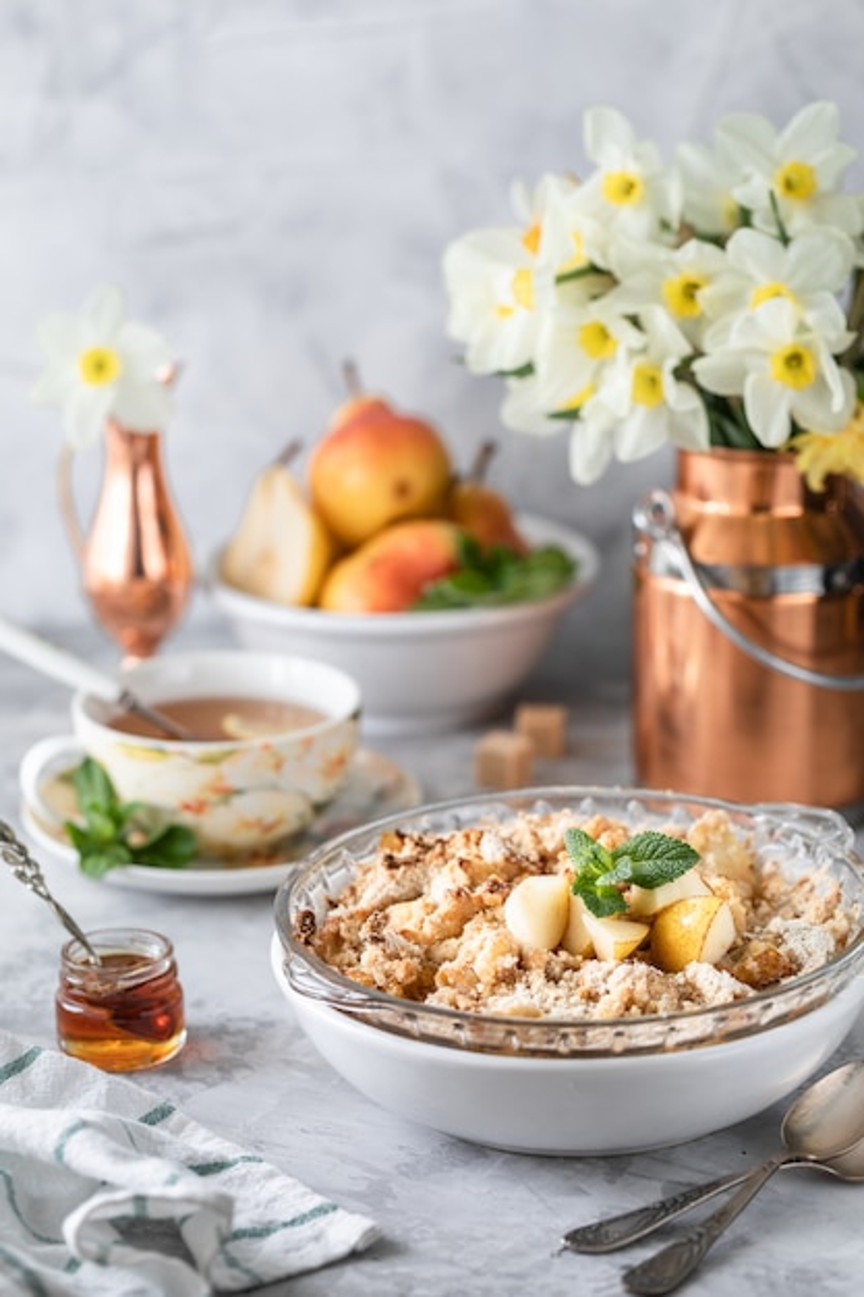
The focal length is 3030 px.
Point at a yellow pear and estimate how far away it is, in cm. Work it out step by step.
Position in the image: (378, 469)
Endpoints: (318, 510), (434, 429)
Span in the image = sqrt((434 - 318)**2 + (510 - 429)**2) = 141 px
Physical span ~ 6.7 cm
Distance from the camera = focal length * physical span / span in the image = 3030 * 6.7 / 141 = 144.0 cm
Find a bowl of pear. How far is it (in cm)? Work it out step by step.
Position in the image: (398, 572)
Endpoints: (245, 506), (552, 639)
Span in the image = sqrt((552 - 245)**2 + (639 - 506)**2) = 335 px
Physical span ~ 15.7 cm
Distance from the camera = focal length * physical span / span in the image = 3030 * 15.7 / 335 = 142.0 cm
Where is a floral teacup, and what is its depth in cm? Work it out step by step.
Position in the image: (237, 763)
Endpoints: (46, 751), (357, 742)
Span in the image = sqrt((357 - 46)**2 + (751 - 742)**2) = 311 px
Physical span ~ 12.9 cm
Distance from the camera = focal length * physical span / span in the image = 3030 * 12.9 / 311 = 125.7 cm
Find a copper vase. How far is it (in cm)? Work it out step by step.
Position in the image: (133, 545)
Endpoints: (123, 427), (144, 655)
Span in the image = sqrt((144 - 123)**2 + (655 - 427)**2) = 229 px
Physical span ~ 10.8 cm
Distance from the camera = focal length * physical span / span in the image = 3030 * 10.8 / 229 = 142.9 cm
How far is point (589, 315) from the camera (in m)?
1.229
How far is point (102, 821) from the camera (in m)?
1.247
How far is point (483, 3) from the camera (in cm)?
145.4
